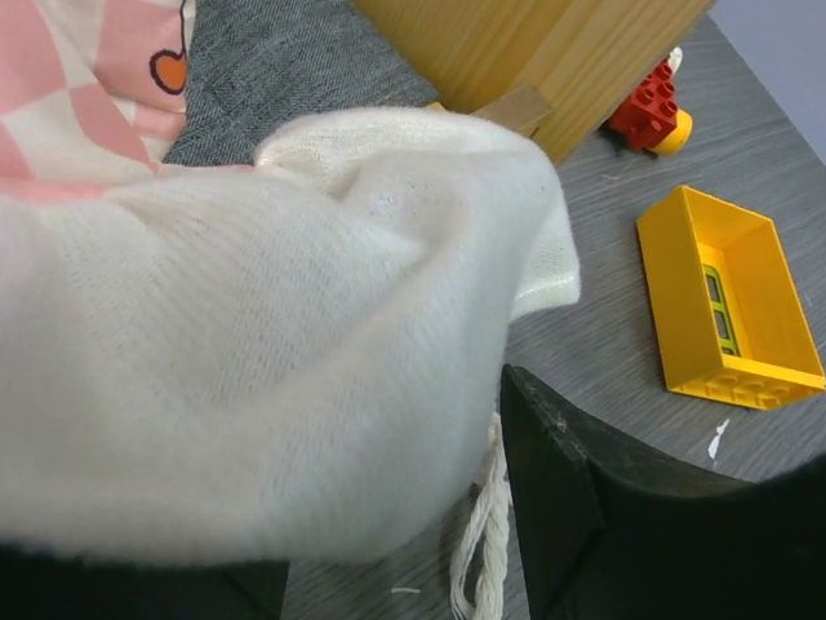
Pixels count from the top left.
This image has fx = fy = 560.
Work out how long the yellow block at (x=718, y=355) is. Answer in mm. Looks like 113 millimetres.
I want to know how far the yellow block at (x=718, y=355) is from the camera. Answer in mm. Maybe 229 millimetres.
